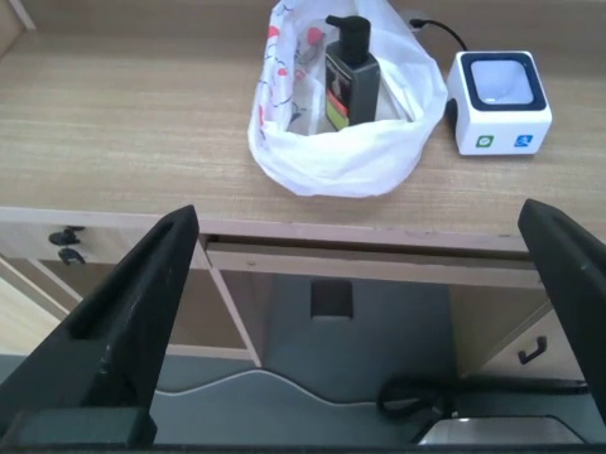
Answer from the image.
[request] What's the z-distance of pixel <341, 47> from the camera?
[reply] 40.6 cm
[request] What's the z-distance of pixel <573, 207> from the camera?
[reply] 42.9 cm
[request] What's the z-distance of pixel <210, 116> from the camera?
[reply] 50.7 cm
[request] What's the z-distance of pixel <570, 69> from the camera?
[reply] 56.0 cm
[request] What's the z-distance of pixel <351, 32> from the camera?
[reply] 38.6 cm
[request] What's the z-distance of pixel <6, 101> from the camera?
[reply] 52.6 cm
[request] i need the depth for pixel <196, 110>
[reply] 51.3 cm
